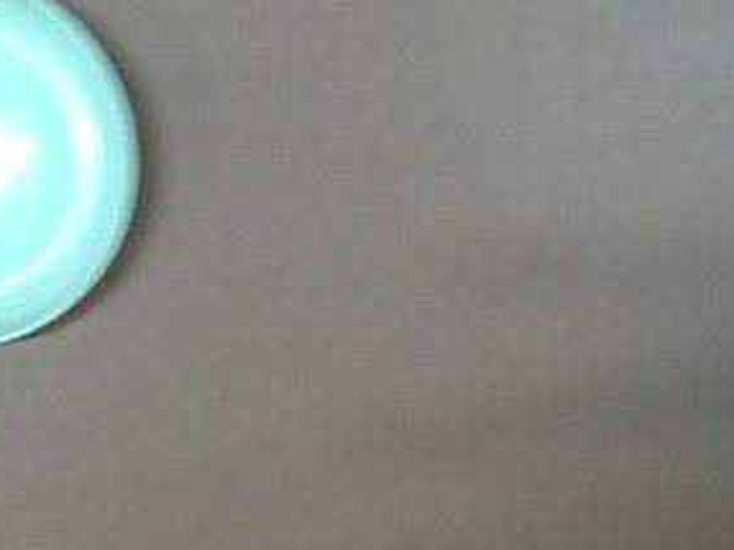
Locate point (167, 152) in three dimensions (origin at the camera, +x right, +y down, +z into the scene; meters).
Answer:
(-0.111, -0.067, 0.552)

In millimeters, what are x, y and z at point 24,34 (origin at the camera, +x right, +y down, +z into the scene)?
(-183, -127, 527)

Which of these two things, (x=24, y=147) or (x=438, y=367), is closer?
(x=24, y=147)

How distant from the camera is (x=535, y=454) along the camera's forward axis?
58.9cm

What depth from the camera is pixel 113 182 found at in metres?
0.53

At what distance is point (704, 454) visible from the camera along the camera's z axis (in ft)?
1.97

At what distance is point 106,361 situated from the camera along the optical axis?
55.8 cm

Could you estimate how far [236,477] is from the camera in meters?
0.57

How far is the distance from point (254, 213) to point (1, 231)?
5.55 inches

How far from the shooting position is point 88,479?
1.843 ft

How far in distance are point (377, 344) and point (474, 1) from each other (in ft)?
0.64

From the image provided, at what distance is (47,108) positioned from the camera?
536 mm

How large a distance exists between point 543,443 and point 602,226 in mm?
130

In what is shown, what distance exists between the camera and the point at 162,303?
0.56 metres

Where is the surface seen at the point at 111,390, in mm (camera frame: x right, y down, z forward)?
(-148, 66, 559)

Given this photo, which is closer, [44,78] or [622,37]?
[44,78]

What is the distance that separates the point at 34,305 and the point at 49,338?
2.7cm

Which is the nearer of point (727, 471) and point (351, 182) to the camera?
point (351, 182)

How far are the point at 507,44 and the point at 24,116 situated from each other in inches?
10.51

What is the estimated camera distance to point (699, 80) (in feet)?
1.91

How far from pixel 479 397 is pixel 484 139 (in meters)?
0.15
